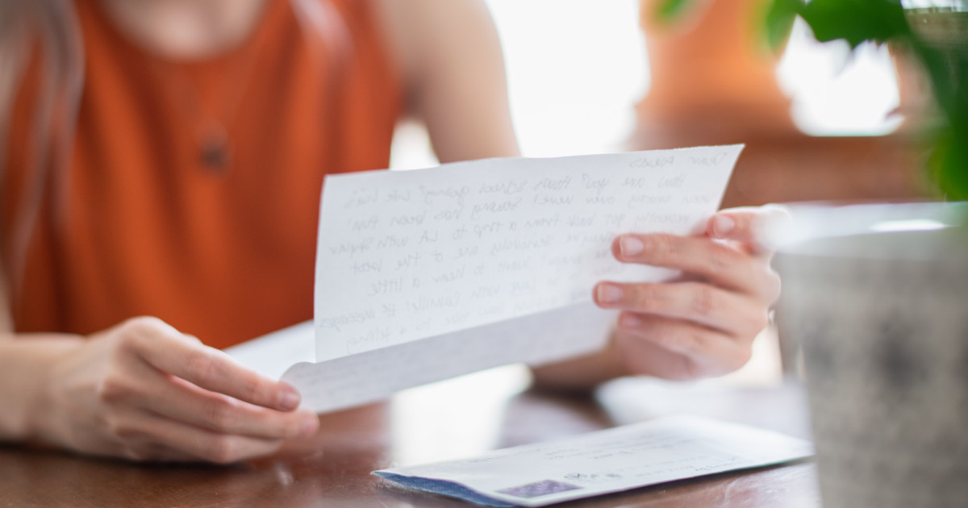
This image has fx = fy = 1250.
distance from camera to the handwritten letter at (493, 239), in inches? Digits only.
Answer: 23.7
